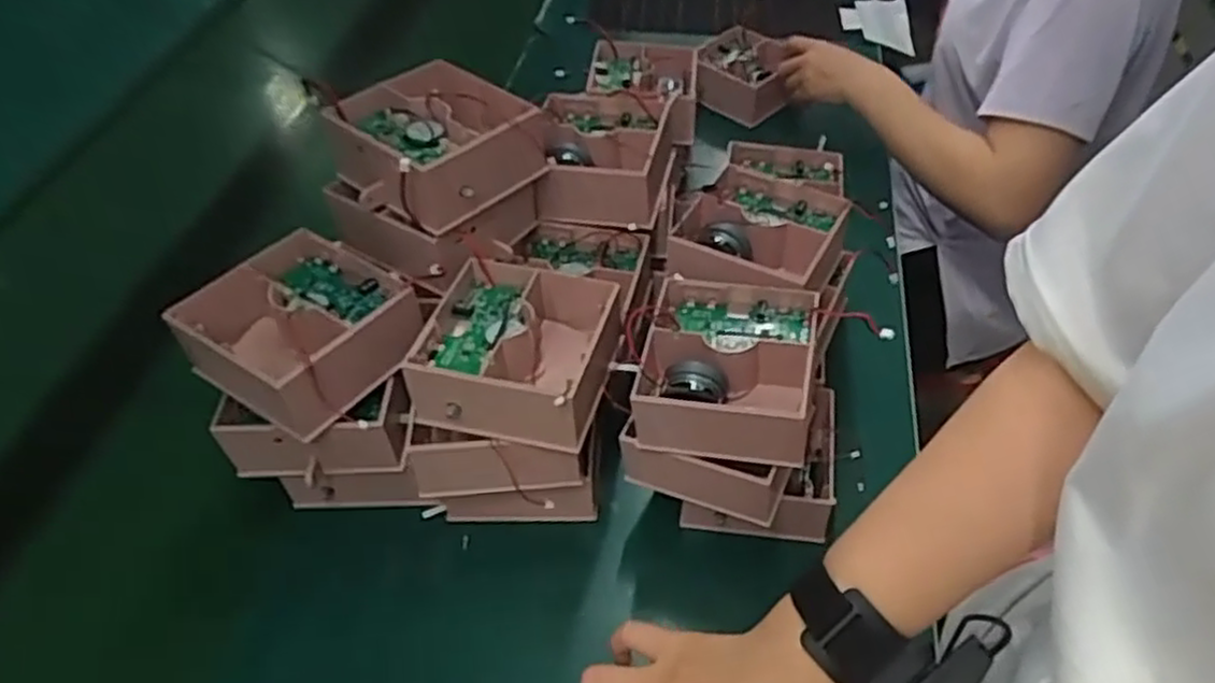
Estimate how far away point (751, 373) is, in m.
0.47
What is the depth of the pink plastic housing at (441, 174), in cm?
54.4
